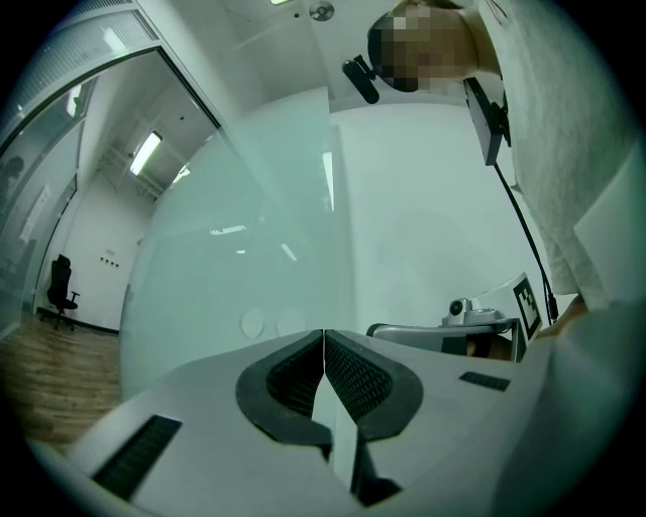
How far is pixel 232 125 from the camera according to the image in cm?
90.2
